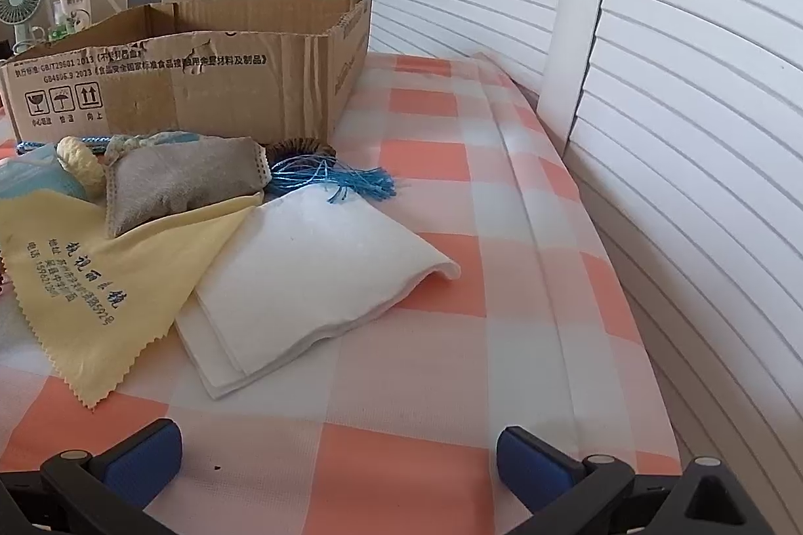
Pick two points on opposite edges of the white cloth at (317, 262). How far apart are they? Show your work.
Actual size ≈ 10.3 cm
Edge pixels: (179, 332), (397, 222)
Size in pixels = sqrt((397 - 179)^2 + (332 - 222)^2) = 244 px
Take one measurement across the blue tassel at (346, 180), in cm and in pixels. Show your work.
Actual size ≈ 6.7 cm
Edge pixels: (270, 171), (394, 187)
Size in pixels = sqrt((394 - 270)^2 + (187 - 171)^2) = 125 px
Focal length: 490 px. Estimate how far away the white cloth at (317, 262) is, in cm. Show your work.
Depth = focal length * actual size / size in pixels = 490 * 10.3 / 244 = 20.7 cm
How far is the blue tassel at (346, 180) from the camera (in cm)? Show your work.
Depth = focal length * actual size / size in pixels = 490 * 6.7 / 125 = 26.3 cm
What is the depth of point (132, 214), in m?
0.219
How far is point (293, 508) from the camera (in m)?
0.130
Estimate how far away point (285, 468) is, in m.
0.141
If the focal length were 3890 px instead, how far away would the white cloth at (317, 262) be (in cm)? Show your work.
Depth = focal length * actual size / size in pixels = 3890 * 10.3 / 244 = 164.2 cm
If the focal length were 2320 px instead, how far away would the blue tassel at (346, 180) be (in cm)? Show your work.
Depth = focal length * actual size / size in pixels = 2320 * 6.7 / 125 = 124.4 cm
